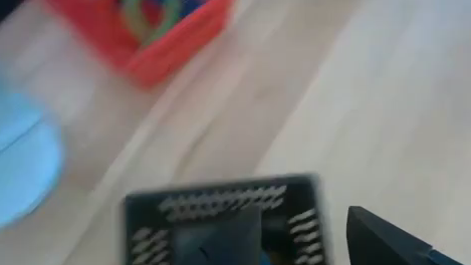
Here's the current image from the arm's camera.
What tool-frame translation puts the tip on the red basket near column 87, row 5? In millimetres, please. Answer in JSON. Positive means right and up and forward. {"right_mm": -161, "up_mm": 88, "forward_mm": 193}
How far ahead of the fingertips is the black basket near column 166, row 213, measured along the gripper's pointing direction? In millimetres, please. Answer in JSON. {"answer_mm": 85}
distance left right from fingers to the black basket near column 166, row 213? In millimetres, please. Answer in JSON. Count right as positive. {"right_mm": -78}
